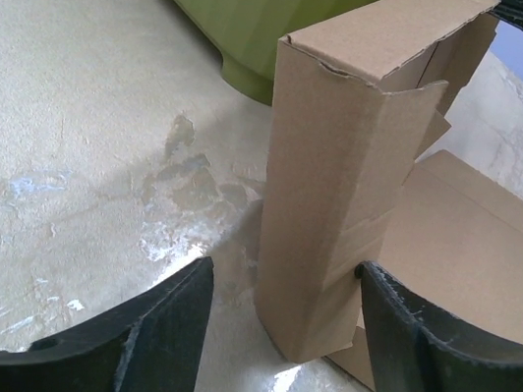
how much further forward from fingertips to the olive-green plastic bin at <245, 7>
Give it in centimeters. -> 14.2 cm ahead.
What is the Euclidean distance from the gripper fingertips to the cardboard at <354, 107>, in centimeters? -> About 7.6 cm from the cardboard at <354, 107>.
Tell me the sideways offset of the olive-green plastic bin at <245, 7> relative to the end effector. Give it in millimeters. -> It's 25 mm to the left.
